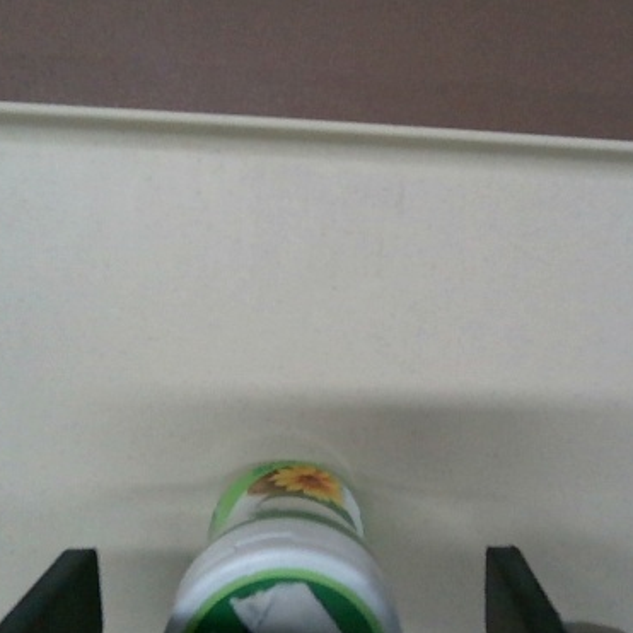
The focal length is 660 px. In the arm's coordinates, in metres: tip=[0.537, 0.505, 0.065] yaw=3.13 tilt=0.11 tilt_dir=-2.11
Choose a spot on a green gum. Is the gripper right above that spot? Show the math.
Green gum: pixel (282, 616)
Spot straight below the gripper: (296, 552)
Error right in the picture ≈ -0.002 m
Error up in the picture ≈ -0.008 m
Picture right, in the arm's axes = (cos(yaw), sin(yaw)) = (cos(3.13), sin(3.13)) = (-1.000, 0.012)
Picture up, in the arm's axes = (-sin(yaw), cos(yaw)) = (-0.012, -1.000)
Move = error right × picture right + error up × picture up = -0.002 × (-1.000, 0.012) + (-0.008) × (-0.012, -1.000) = (0.002, 0.008) m
New position = tip + move = (0.537, 0.505) + (0.002, 0.008) = (0.539, 0.513) m
Distance to move = √(0.002² + 0.008²) = 0.008 m
Lined up (within 0.02 m)? 0.008 < 0.02, so yes
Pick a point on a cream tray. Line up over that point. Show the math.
Cream tray: pixel (41, 258)
Spot straight below the gripper: (296, 552)
Error right in the picture ≈ -0.083 m
Error up in the picture ≈ 0.076 m
Picture right, in the arm's axes = (cos(yaw), sin(yaw)) = (cos(3.13), sin(3.13)) = (-1.000, 0.012)
Picture up, in the arm's axes = (-sin(yaw), cos(yaw)) = (-0.012, -1.000)
Move = error right × picture right + error up × picture up = -0.083 × (-1.000, 0.012) + 0.076 × (-0.012, -1.000) = (0.082, -0.077) m
New position = tip + move = (0.537, 0.505) + (0.082, -0.077) = (0.619, 0.428) m
Distance to move = √(0.082² + (-0.077)²) = 0.112 m
Lined up to begin with (within 0.02 m)? 0.112 ≥ 0.02, so no
